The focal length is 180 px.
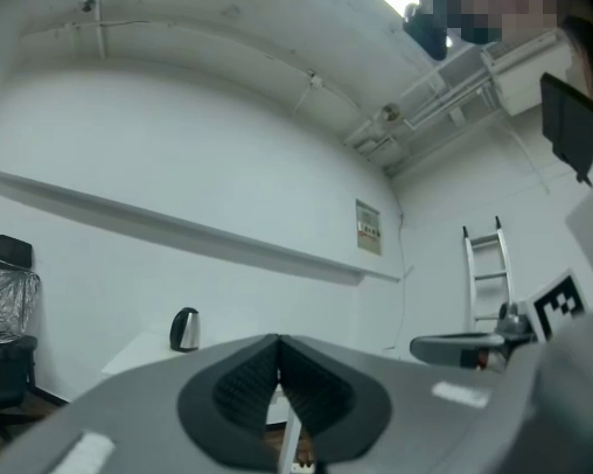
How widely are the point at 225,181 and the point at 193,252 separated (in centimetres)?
48.0

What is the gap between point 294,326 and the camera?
1.133 meters

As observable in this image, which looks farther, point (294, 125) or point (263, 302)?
point (294, 125)

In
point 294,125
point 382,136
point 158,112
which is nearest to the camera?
point 158,112

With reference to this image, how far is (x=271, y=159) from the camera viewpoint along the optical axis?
1.239 meters

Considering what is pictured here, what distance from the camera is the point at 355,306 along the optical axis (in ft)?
4.819

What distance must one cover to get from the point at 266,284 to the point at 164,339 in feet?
2.279

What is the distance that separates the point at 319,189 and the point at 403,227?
3.916 feet

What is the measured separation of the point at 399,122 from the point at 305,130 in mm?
931

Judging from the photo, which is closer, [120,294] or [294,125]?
[120,294]

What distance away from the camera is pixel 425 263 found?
5.054ft

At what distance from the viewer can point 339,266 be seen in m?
1.421

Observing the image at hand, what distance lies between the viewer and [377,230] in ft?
5.586

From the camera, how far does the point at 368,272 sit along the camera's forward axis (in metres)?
1.488

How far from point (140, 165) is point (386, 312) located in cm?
224.0

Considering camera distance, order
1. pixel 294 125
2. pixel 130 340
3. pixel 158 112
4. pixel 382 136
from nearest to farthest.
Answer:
pixel 130 340, pixel 158 112, pixel 294 125, pixel 382 136

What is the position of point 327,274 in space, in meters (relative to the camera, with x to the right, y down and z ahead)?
(0.254, 0.304, 1.397)

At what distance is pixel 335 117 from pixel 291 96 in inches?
19.38

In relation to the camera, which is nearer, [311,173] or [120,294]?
[120,294]

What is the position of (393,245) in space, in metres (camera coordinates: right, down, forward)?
(1.039, 0.082, 1.775)

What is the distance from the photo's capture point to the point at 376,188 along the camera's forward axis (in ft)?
6.285

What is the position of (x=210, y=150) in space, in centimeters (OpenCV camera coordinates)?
(-54.4, -58.1, 100.5)

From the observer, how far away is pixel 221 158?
1029mm
